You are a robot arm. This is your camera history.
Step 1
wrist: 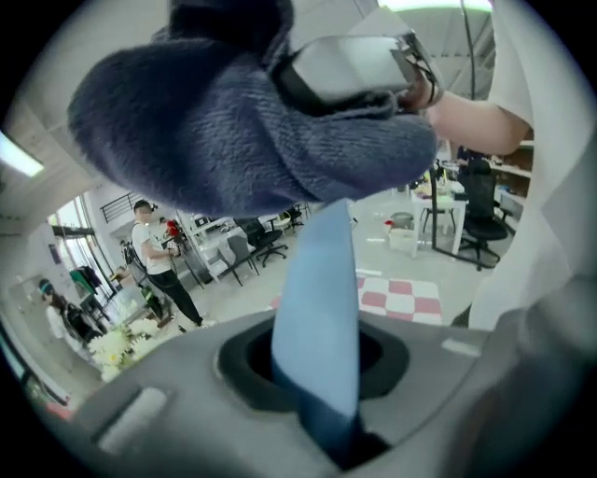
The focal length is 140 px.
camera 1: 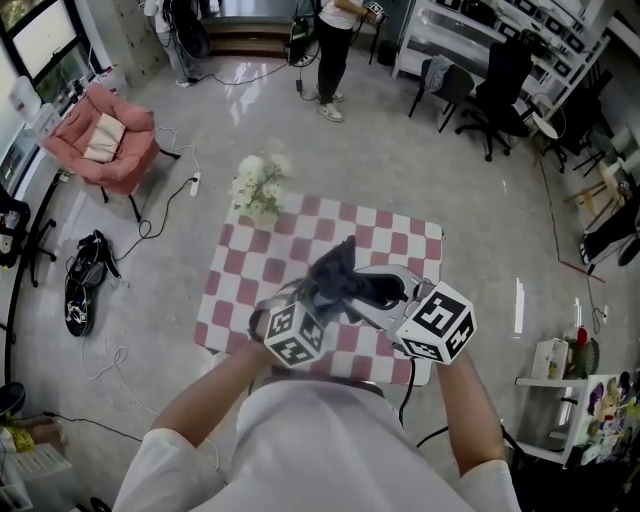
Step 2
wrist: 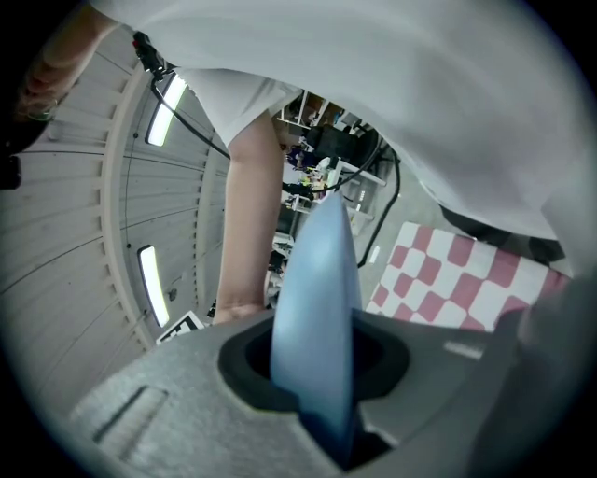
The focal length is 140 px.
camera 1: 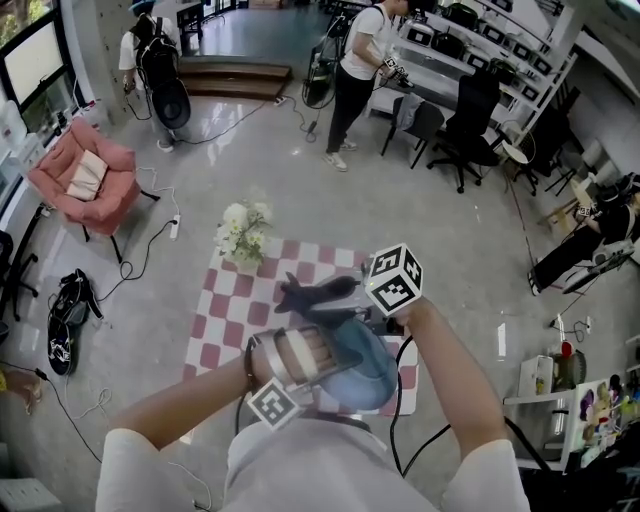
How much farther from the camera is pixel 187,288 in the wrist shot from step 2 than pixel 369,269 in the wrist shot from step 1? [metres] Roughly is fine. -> 0.8 m
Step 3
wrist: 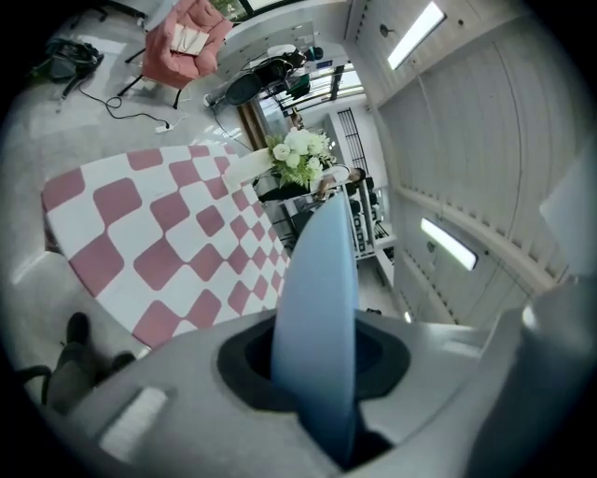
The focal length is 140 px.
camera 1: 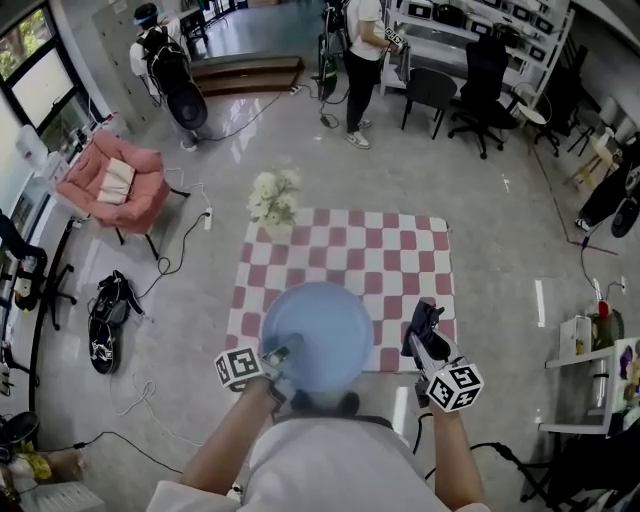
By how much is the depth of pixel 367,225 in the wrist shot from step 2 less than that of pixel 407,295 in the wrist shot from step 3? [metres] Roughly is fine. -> 1.8 m
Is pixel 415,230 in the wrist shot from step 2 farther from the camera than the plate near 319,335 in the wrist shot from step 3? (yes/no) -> yes
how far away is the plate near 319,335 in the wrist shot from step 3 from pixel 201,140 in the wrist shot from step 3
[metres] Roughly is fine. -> 2.0 m
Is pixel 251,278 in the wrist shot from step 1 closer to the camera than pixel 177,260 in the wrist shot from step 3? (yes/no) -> no
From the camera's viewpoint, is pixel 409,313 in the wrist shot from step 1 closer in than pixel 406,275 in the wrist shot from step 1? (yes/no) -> yes
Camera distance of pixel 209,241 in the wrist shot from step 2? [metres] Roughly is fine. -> 3.3 m
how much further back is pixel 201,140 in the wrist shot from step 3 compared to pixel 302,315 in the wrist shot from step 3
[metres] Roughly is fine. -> 1.1 m
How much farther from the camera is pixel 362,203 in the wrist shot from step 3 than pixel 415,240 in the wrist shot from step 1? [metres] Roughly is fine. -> 1.5 m
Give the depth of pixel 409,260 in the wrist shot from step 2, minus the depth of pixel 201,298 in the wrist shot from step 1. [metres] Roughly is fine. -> -1.5 m
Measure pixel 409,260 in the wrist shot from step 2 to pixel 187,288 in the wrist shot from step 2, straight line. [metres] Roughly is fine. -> 3.8 m
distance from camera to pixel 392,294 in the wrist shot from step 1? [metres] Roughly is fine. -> 0.4 m
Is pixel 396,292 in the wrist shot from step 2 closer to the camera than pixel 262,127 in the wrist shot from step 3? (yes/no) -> yes
